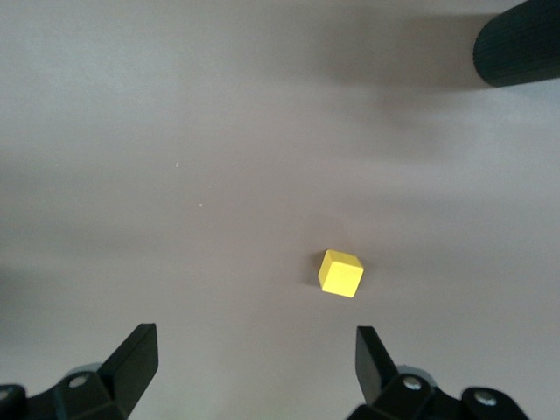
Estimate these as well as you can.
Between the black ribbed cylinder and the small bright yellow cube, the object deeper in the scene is the small bright yellow cube.
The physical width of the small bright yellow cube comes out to 60mm.
